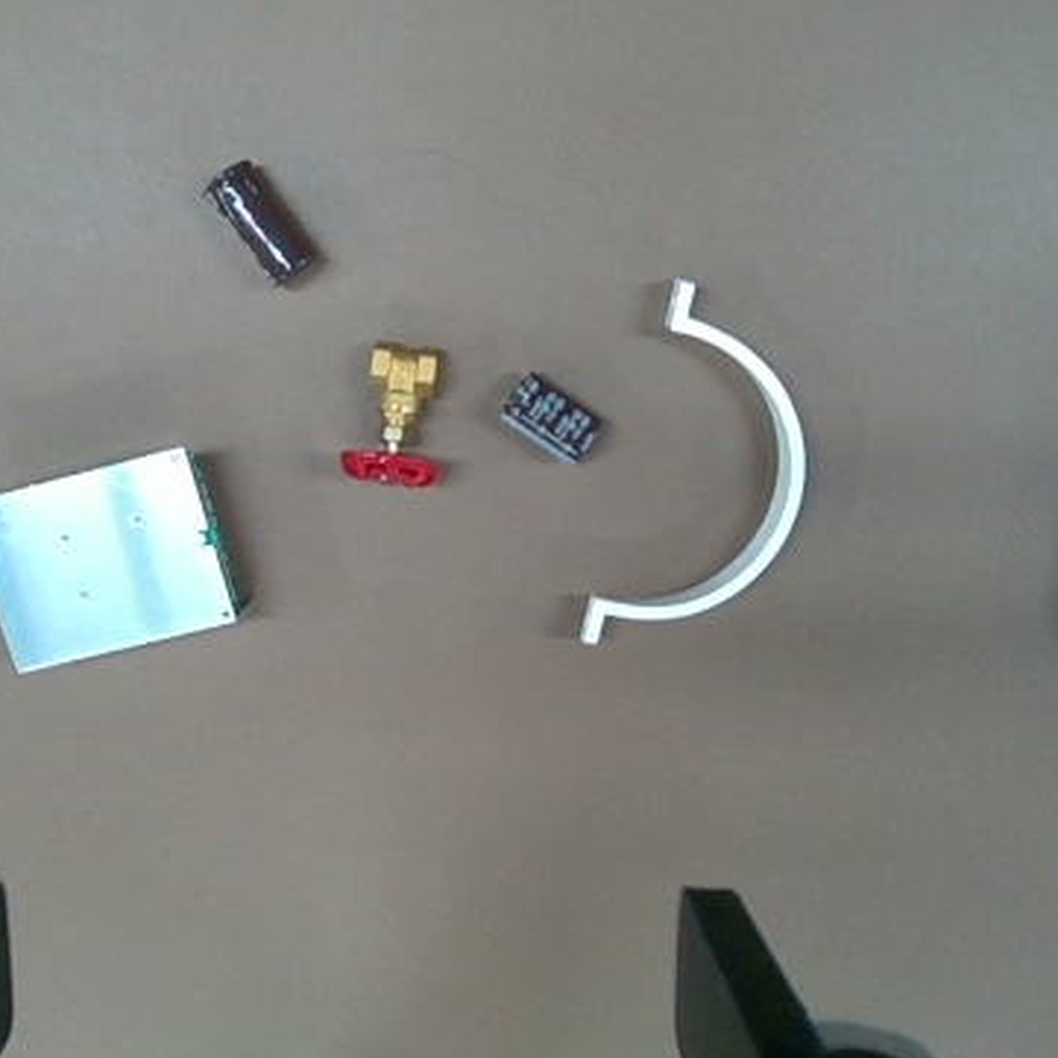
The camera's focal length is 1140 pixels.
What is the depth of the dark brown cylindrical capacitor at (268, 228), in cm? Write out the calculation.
Actual size ≈ 6.3 cm
Endpoints: (224, 171), (301, 271)
Apparent size = √((301 − 224)² + (271 − 171)²) = 126 px
Depth = focal length × actual size / apparent size = 1140 × 6.3 / 126 = 57.0 cm
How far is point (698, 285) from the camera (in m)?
0.598
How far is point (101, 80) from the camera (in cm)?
59.4
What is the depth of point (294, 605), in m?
0.647
